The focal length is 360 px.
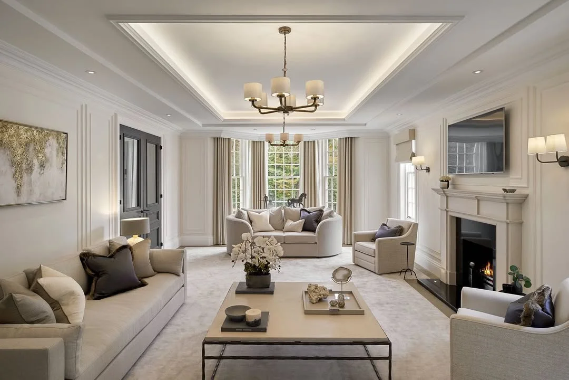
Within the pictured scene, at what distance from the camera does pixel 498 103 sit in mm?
3826

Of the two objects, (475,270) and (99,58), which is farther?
(475,270)

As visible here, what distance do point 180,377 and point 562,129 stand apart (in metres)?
3.53

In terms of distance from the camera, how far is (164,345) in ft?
9.98

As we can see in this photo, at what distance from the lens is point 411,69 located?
346cm

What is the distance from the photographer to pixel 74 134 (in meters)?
3.83

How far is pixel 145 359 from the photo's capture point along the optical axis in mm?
2816

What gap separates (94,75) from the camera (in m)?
3.52

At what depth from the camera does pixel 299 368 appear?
8.82 ft

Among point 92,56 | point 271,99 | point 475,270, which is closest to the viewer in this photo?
point 92,56

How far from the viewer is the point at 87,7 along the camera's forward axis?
2.22m

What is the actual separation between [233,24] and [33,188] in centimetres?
223

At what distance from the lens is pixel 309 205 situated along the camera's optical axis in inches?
332

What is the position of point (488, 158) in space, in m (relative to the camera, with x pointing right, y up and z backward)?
(2.22, 0.34, -3.94)

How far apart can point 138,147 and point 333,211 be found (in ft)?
12.0

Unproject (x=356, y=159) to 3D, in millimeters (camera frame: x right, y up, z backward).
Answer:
(1544, 651, -7762)

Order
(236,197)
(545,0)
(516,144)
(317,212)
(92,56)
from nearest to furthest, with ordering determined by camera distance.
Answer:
(545,0) < (92,56) < (516,144) < (317,212) < (236,197)

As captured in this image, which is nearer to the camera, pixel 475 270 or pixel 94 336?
pixel 94 336

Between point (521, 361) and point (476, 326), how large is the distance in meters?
0.27

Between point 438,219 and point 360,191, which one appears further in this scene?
point 360,191

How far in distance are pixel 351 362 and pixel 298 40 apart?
9.02 ft

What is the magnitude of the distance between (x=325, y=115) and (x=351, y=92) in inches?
61.8

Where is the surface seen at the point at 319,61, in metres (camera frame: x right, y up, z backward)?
(0.37, 1.37, -3.86)
